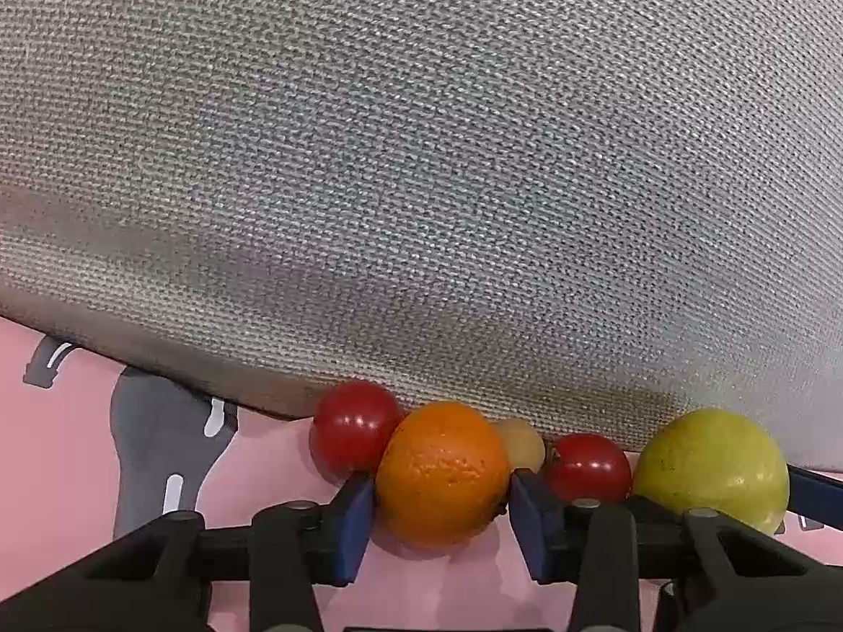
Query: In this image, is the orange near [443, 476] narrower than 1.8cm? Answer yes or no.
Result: no
